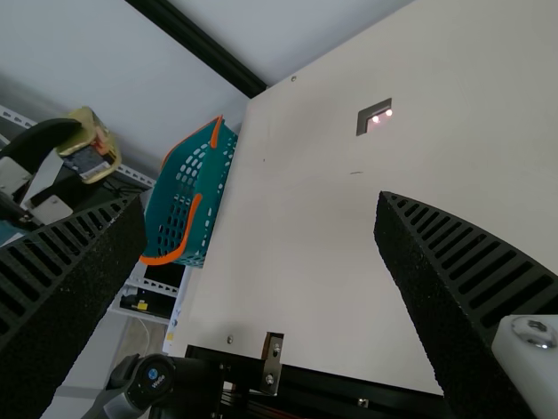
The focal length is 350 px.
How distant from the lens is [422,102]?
19.40 inches

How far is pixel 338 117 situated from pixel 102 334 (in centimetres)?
258.8

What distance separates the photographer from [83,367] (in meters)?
2.411

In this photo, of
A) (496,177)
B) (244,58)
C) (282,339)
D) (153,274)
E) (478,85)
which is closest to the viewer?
(496,177)

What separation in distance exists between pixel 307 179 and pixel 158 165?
3.376ft

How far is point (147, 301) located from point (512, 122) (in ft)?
4.780

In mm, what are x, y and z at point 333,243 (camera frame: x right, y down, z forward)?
(80, 49, 511)

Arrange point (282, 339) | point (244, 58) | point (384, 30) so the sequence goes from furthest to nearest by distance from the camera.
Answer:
point (244, 58) > point (384, 30) > point (282, 339)

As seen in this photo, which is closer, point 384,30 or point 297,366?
point 297,366

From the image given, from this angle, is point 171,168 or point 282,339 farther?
point 171,168

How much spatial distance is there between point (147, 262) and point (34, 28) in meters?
0.669

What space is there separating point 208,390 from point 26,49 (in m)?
1.026

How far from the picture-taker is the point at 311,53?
0.797 m

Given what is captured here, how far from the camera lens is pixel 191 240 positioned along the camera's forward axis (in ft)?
2.456

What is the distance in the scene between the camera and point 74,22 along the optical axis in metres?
0.846

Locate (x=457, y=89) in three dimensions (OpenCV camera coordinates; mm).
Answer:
(238, -160, 460)

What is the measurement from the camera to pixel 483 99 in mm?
427

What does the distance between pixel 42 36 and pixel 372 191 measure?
3.150ft

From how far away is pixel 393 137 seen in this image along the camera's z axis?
508mm

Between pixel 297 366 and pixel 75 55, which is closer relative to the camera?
pixel 297 366

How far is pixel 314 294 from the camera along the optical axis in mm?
498

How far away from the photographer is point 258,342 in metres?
0.541

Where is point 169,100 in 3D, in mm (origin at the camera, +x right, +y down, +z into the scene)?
(-333, -330, 1057)
